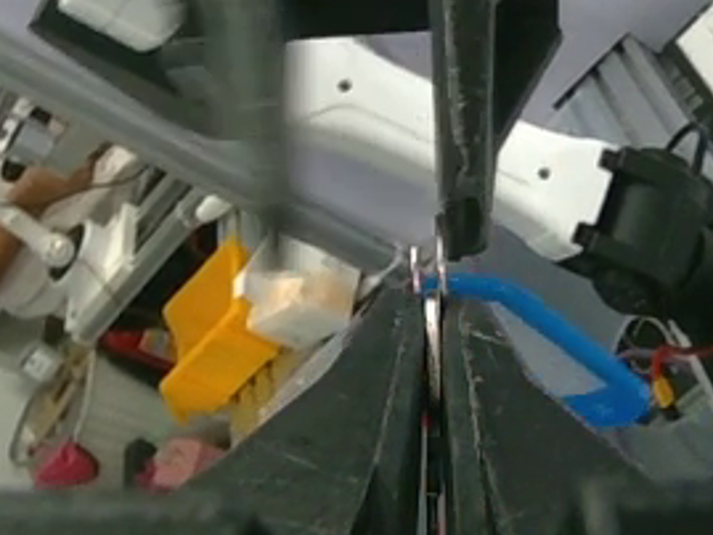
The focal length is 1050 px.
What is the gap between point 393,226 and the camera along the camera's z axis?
95.3 cm

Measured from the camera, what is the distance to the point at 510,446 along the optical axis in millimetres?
89

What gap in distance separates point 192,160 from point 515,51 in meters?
0.637

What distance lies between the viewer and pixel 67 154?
106.4 cm

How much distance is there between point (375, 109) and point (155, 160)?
0.293 m

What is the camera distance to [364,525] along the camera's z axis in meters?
0.070

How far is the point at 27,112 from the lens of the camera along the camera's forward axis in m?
1.042

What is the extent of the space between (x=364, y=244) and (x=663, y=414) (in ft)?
1.165

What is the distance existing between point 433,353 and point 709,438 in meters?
0.557

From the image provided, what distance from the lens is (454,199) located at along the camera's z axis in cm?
14.2

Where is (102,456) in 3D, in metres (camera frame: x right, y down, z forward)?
(-0.651, 0.485, 2.820)

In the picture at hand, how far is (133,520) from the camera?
0.035 m

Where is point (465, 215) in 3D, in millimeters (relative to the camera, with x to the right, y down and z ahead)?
(15, -7, 142)

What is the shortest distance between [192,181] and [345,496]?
762 mm

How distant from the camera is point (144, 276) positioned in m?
1.520

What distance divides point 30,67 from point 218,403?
1.612ft

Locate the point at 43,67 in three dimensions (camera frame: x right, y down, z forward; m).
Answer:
(-0.230, -0.149, 0.786)

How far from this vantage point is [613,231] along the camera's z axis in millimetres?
577
